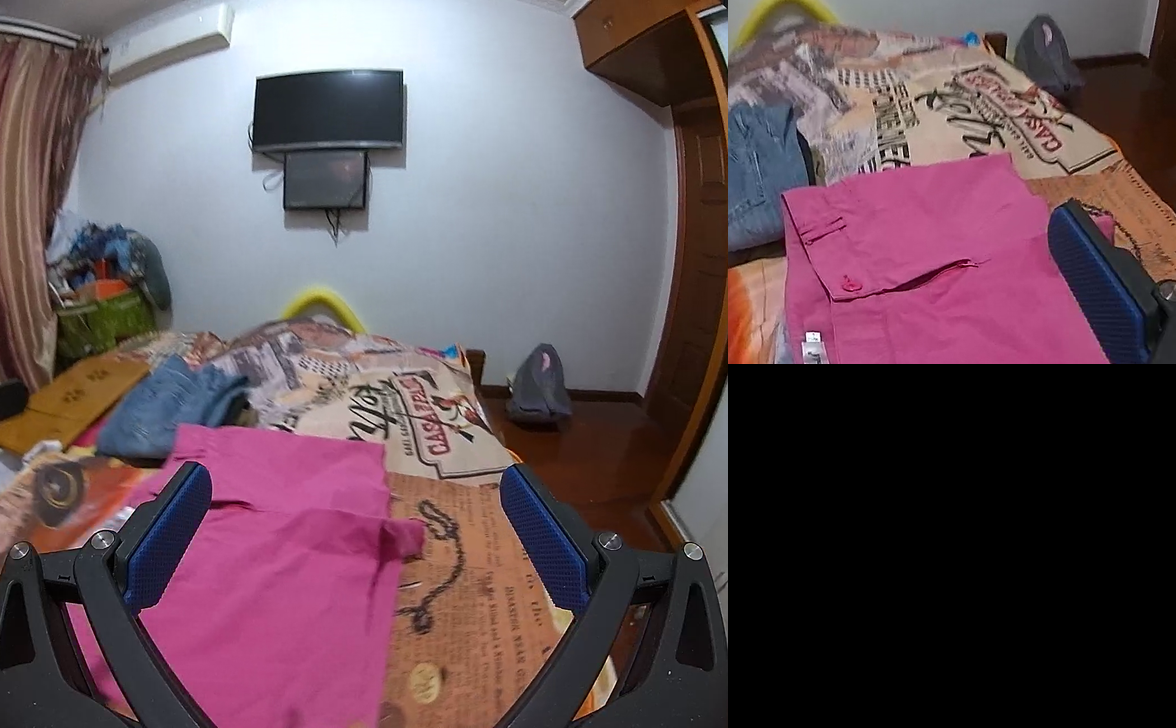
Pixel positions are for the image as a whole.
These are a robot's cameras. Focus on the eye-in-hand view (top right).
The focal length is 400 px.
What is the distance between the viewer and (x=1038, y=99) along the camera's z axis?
71.7 cm

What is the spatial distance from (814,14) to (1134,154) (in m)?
1.479

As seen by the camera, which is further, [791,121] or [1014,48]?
[1014,48]

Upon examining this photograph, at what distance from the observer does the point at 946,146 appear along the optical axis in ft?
1.839

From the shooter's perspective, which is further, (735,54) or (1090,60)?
(1090,60)

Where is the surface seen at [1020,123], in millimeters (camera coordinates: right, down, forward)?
(112, -91, 634)

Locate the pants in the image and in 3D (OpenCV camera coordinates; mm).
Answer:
(947, 323), at (0, 117, 314)

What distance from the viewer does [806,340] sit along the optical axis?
29.3cm

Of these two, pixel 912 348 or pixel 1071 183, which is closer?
pixel 912 348

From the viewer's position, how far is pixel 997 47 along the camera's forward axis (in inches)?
46.18

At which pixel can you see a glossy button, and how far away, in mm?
(850,284), 332 mm

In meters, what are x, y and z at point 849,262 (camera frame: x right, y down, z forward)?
(-0.093, 0.078, 0.361)

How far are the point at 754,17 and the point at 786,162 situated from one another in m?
1.231

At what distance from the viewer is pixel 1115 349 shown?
3.31 inches

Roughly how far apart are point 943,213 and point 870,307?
0.539 ft

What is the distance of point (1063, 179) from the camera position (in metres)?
0.577

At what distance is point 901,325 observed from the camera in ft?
1.015

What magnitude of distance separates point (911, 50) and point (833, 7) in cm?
87.0

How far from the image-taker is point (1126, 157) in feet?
5.149
